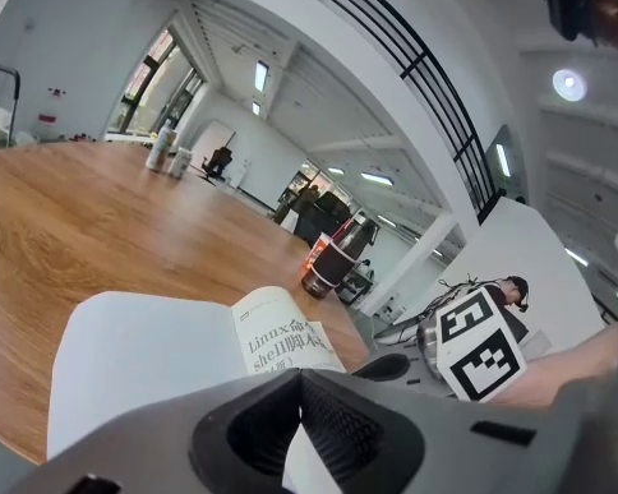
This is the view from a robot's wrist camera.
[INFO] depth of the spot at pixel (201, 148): 5.3 metres
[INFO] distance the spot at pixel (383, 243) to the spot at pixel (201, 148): 6.3 metres
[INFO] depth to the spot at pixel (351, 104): 2.7 metres
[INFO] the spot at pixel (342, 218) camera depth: 1.8 metres
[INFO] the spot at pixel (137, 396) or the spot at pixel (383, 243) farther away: The spot at pixel (383, 243)
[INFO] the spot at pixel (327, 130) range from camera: 4.2 metres
